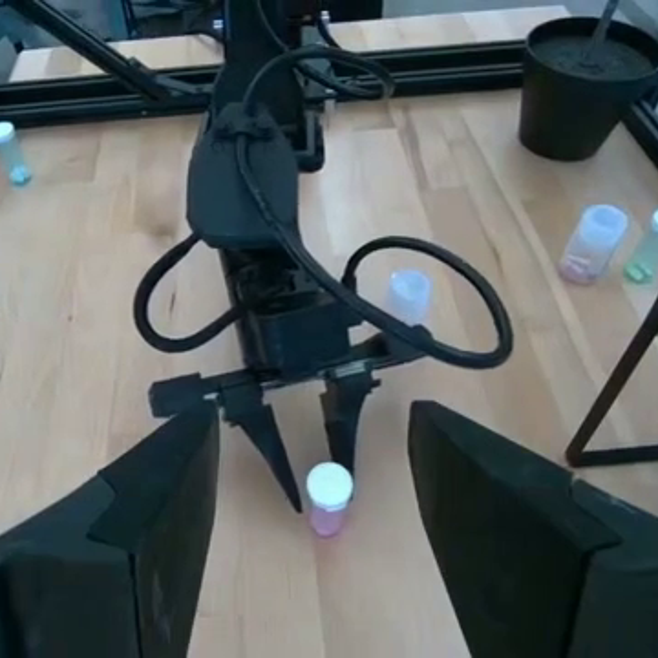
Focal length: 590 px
<question>To reach the white bottle @ x=600, y=229 from the image centre, should the gripper move towards or away from the image's left edge?</question>
<answer>away from</answer>
<question>Rotating the picture 90 degrees counterclockwise, which would sit farther right, the white bottle @ x=600, y=229 or the white cap @ x=328, y=477?</question>
<answer>the white cap</answer>
<question>In a left-right flipped copy of this picture, which side would the white bottle @ x=600, y=229 be on relative to the white cap @ x=328, y=477, right or left?</question>
<answer>left</answer>
